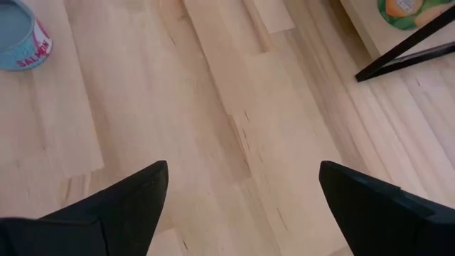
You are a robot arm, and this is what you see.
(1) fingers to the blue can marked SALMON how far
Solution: The fingertips are 25.6 cm from the blue can marked SALMON.
